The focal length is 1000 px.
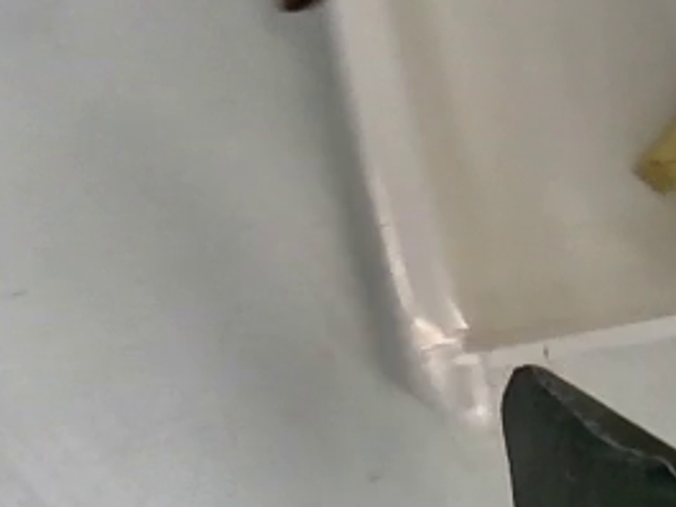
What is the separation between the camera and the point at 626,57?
329 millimetres

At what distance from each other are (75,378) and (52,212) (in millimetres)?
55

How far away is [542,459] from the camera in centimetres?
13.3

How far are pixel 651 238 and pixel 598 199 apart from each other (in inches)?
0.81

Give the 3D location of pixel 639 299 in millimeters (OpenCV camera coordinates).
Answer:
(95, 15, 321)

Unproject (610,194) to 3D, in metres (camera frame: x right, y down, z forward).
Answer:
(0.087, -0.019, 0.325)

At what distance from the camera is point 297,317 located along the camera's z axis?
0.320 m

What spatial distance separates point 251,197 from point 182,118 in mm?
35

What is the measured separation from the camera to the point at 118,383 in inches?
12.49

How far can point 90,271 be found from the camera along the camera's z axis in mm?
321

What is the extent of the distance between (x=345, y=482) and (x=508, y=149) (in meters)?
0.119

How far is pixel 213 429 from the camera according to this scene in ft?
1.037

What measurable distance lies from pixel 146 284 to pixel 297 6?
4.02 inches

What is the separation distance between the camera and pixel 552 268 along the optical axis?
0.322 metres

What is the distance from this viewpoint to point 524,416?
14.3cm

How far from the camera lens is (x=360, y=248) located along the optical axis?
12.71 inches

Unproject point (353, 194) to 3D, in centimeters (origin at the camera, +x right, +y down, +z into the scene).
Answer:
(0.5, -1.9, 32.4)

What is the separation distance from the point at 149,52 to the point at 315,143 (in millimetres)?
63
